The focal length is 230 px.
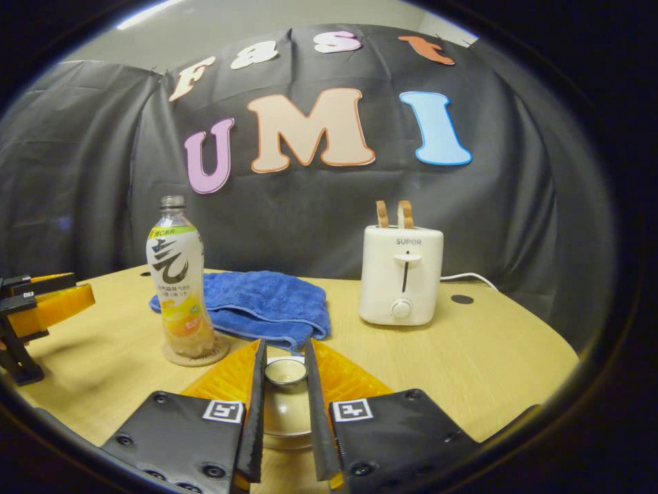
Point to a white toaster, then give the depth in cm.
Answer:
(401,274), 34.6 cm

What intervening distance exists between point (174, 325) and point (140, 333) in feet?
0.443

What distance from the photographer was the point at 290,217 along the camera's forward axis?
0.677 metres

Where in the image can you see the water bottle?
(179, 282)

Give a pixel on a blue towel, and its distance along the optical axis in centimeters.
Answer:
[260,305], 34.6 centimeters

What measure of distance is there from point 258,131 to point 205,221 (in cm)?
42.8

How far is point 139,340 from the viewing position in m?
0.213

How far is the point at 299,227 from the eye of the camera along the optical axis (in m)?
0.680

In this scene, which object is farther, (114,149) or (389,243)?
(114,149)

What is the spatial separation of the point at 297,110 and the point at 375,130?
0.263 m

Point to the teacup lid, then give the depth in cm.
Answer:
(285,374), 11.2 cm

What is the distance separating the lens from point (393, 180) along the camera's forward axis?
0.622 meters

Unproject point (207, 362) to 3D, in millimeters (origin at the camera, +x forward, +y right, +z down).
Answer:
(208, -146, 168)

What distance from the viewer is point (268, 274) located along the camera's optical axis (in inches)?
18.35

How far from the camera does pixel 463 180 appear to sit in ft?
1.851

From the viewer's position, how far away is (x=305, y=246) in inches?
27.35

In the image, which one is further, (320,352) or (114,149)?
(114,149)

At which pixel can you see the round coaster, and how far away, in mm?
(201,361), 207 mm

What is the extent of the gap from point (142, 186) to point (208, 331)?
0.900m

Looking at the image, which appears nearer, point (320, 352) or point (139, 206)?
point (320, 352)

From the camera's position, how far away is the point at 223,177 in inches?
26.71

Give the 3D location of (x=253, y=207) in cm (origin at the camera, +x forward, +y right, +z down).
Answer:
(68.7, -24.9, -15.2)
